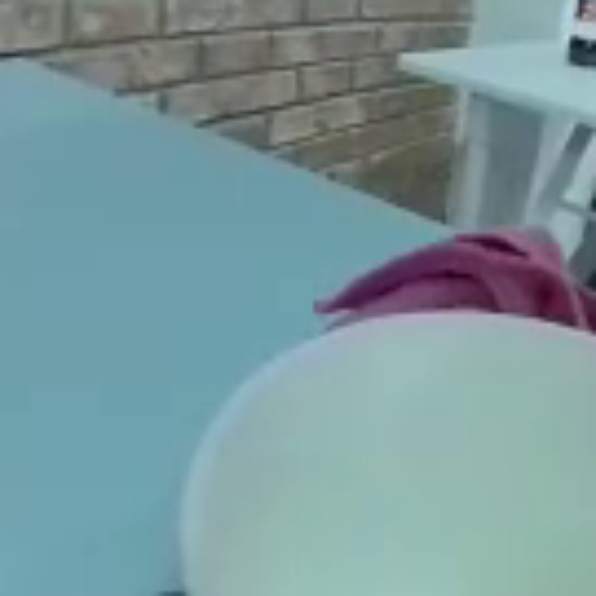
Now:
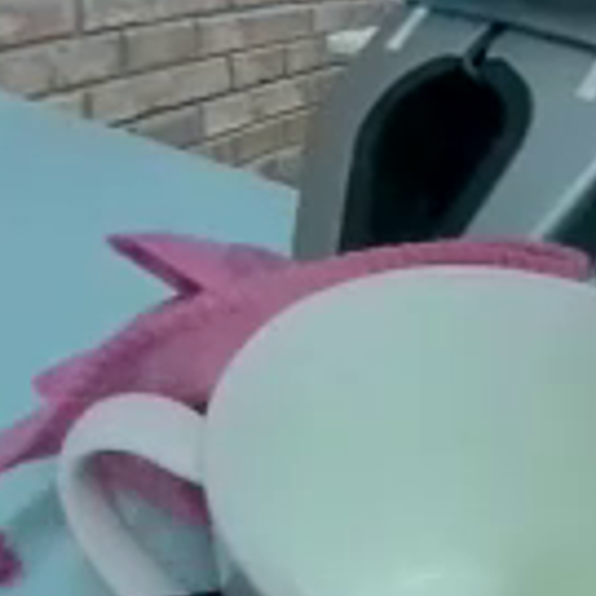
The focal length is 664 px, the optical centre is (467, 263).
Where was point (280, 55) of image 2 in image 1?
[347, 70]
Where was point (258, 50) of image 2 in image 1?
[327, 64]
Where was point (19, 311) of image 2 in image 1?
[119, 292]
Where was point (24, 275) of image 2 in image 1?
[121, 260]
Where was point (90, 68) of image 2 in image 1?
[168, 70]
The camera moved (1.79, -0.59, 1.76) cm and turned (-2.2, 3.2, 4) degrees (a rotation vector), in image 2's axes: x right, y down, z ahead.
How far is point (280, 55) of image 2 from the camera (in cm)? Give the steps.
Match in image 1: (347, 70)
Lens distortion: too large to triangulate
Depth by eye: about 95.9 cm
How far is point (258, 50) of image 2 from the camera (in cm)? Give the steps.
Match in image 1: (327, 64)
Lens distortion: too large to triangulate
Depth by eye: about 91.6 cm
